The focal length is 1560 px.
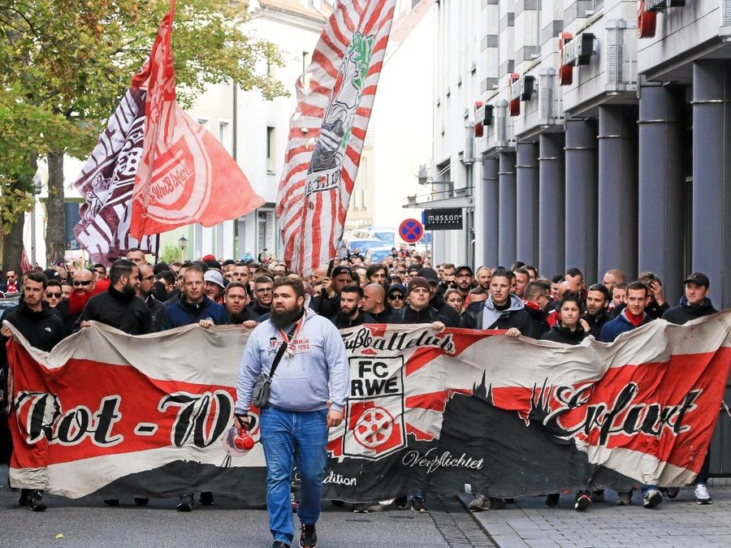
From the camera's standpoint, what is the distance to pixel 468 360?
1182cm

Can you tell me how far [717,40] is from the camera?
15.3m

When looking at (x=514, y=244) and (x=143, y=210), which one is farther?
(x=514, y=244)

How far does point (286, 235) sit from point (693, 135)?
5386 mm

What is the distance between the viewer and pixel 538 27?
2957 centimetres

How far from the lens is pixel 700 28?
15926 millimetres

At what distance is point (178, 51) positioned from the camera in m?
38.7

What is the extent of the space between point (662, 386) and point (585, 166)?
42.9ft

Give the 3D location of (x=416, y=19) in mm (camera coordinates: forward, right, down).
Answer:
(76607, 2487, -12500)

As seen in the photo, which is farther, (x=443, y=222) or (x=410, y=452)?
(x=443, y=222)

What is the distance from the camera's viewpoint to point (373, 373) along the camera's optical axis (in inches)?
463

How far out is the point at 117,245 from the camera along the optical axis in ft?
61.3

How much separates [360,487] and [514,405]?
1.32 metres

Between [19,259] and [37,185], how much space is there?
1687 millimetres

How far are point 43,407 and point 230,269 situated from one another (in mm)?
8936

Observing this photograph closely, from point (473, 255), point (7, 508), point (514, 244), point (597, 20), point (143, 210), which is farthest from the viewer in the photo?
point (473, 255)

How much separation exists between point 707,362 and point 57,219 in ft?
91.9

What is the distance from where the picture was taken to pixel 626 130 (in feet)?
73.3

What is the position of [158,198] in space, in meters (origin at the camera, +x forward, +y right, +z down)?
(18.51, -2.45, -0.90)

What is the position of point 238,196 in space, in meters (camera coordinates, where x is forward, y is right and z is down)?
(19.23, -1.57, -0.95)

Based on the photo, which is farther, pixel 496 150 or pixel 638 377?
pixel 496 150

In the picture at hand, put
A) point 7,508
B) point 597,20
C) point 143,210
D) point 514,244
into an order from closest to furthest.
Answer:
point 7,508
point 143,210
point 597,20
point 514,244

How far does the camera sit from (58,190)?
36.6 meters
